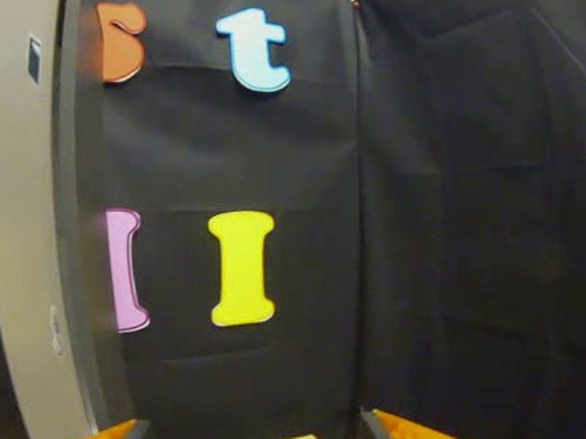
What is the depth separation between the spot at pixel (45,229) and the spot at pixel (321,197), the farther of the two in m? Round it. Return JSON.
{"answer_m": 0.74}
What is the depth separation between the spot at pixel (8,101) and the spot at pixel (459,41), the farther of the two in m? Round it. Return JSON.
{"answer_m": 0.56}
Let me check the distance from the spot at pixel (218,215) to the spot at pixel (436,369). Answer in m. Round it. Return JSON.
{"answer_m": 0.60}
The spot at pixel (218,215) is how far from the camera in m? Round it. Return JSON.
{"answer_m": 0.94}
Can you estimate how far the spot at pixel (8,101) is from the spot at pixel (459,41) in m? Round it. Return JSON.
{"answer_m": 0.83}
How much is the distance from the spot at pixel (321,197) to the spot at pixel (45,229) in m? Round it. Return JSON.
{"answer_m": 0.79}
